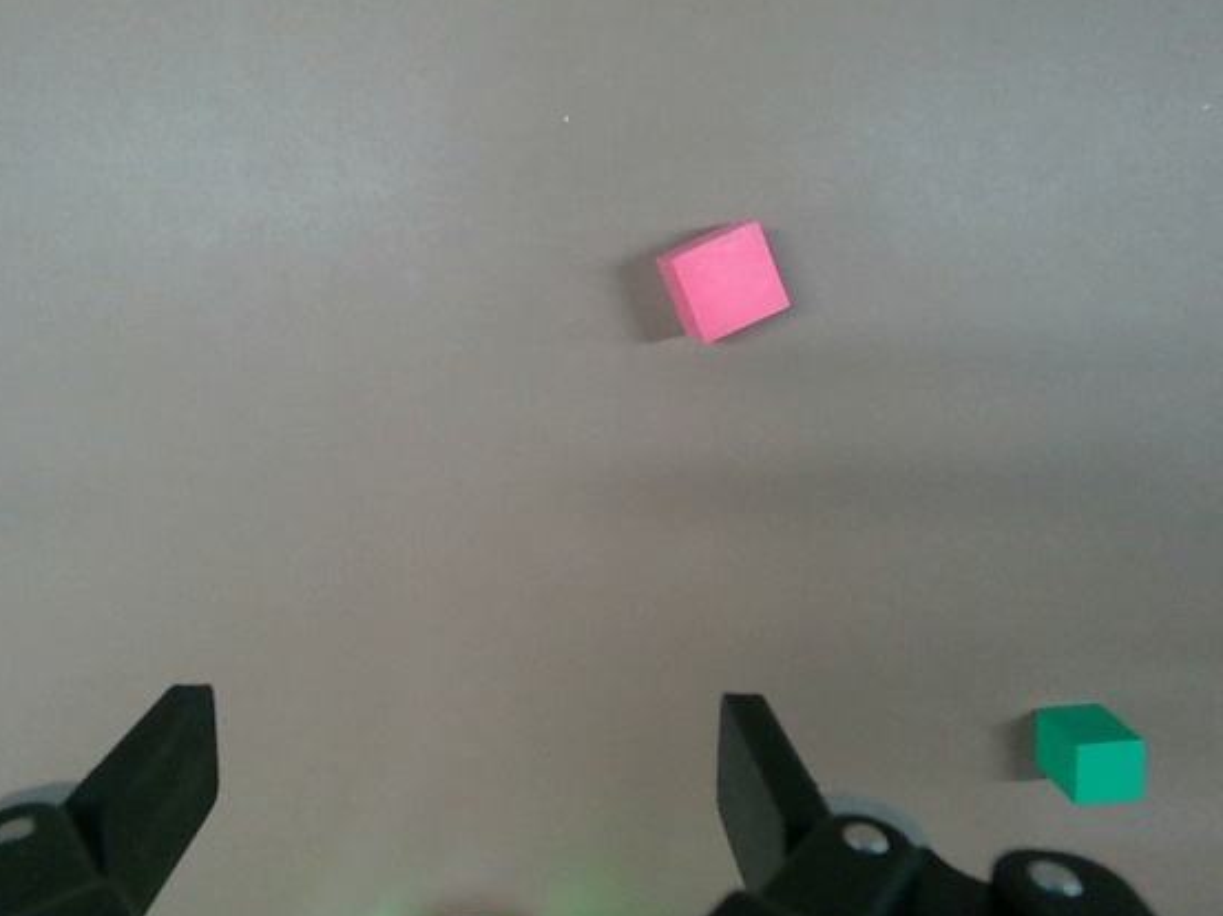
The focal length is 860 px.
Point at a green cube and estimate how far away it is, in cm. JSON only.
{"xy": [1091, 753], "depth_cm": 61.8}
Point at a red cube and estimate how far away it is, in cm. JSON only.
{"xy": [724, 284], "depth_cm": 54.4}
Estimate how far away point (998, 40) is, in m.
0.571
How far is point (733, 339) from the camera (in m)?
0.610
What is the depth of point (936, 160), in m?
0.586
